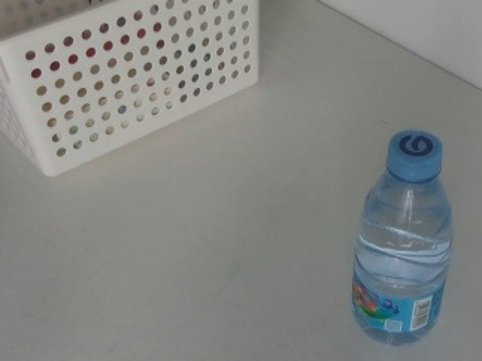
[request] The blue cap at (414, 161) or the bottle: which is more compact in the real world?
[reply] The blue cap
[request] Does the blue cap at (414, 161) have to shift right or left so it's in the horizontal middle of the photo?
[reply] Left
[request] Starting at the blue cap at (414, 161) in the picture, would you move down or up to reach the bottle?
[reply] Down
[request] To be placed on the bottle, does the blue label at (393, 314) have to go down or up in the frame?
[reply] Up
